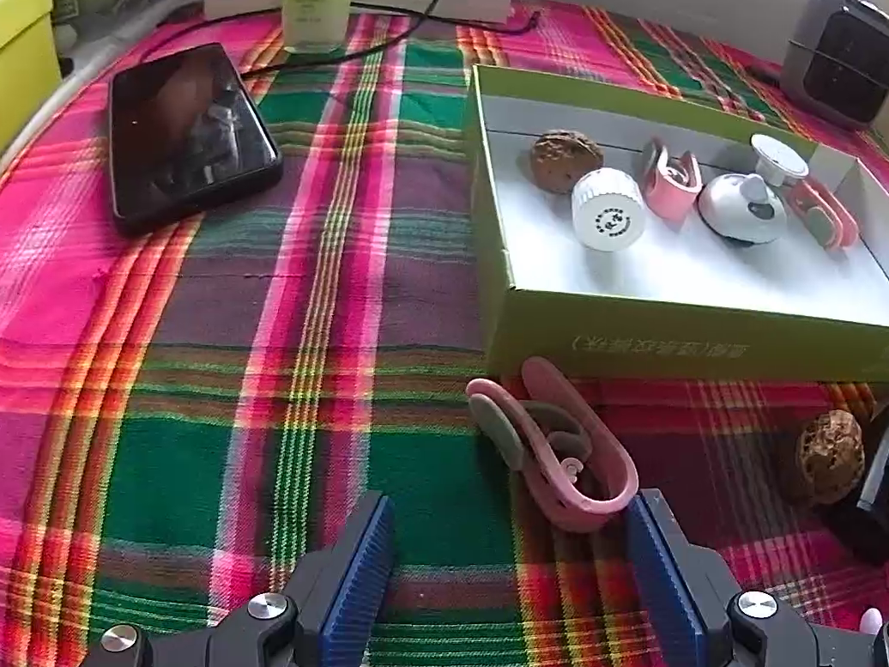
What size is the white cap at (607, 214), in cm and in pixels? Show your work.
True size ≈ 3.1 cm
Opposite edges: (607, 167), (607, 251)
Apparent size = 251 − 167 = 84 px
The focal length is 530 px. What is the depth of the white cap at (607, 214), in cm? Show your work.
Depth = focal length × true size / apparent size = 530 × 3.1 / 84 = 19.6 cm
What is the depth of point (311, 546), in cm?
11.7
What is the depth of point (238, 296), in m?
0.156
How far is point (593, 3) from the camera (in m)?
0.509
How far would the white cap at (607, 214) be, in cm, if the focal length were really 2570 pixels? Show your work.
Depth = focal length × true size / apparent size = 2570 × 3.1 / 84 = 94.8 cm
